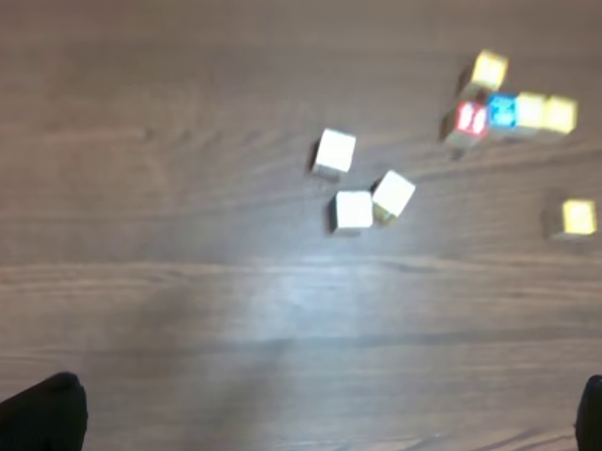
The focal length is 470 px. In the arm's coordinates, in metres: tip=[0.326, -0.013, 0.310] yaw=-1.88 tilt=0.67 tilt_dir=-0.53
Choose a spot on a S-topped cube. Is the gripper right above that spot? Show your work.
S-topped cube: pixel (395, 188)
Spot straight below the gripper: (256, 342)
Error right in the image ≈ 0.116 m
Error up in the image ≈ 0.136 m
Image right, in the arm's axes = (cos(yaw), sin(yaw)) = (cos(-1.88), sin(-1.88)) = (-0.304, -0.953)
Image up, in the arm's axes = (-sin(yaw), cos(yaw)) = (0.953, -0.304)
Move = error right × image right + error up × image up = 0.116 × (-0.304, -0.953) + 0.136 × (0.953, -0.304) = (0.094, -0.152) m
Goal = tip + move = (0.326, -0.013) + (0.094, -0.152) = (0.420, -0.165) m
Length of the move = √(0.094² + (-0.152)²) = 0.179 m
Lined up (within 0.02 m)? 0.179 ≥ 0.02, so no
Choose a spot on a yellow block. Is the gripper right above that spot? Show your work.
Yellow block: pixel (578, 208)
Spot straight below the gripper: (256, 342)
Error right in the image ≈ 0.298 m
Error up in the image ≈ 0.128 m
Image right, in the arm's axes = (cos(yaw), sin(yaw)) = (cos(-1.88), sin(-1.88)) = (-0.304, -0.953)
Image up, in the arm's axes = (-sin(yaw), cos(yaw)) = (0.953, -0.304)
Move = error right × image right + error up × image up = 0.298 × (-0.304, -0.953) + 0.128 × (0.953, -0.304) = (0.031, -0.323) m
Goal = tip + move = (0.326, -0.013) + (0.031, -0.323) = (0.357, -0.336) m
Length of the move = √(0.031² + (-0.323)²) = 0.324 m
Lined up (within 0.02 m)? 0.324 ≥ 0.02, so no
